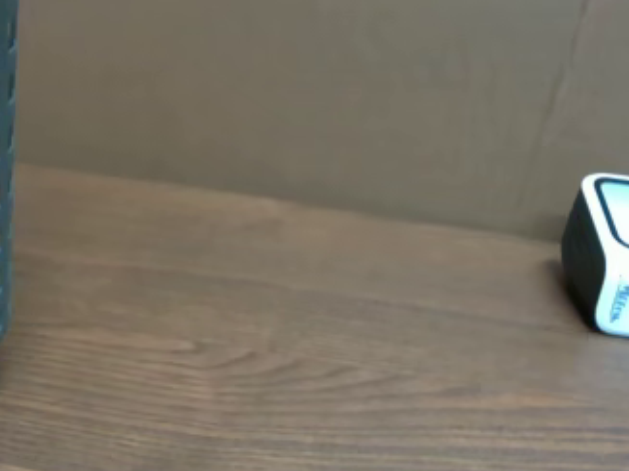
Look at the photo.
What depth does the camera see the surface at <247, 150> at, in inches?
~25.0 inches.
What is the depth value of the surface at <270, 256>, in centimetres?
~52.9 centimetres.
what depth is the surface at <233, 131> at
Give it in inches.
~24.8 inches.
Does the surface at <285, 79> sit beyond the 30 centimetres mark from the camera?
Yes.
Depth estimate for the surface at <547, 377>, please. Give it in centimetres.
~42.0 centimetres.
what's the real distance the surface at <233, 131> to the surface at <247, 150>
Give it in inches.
~0.9 inches.
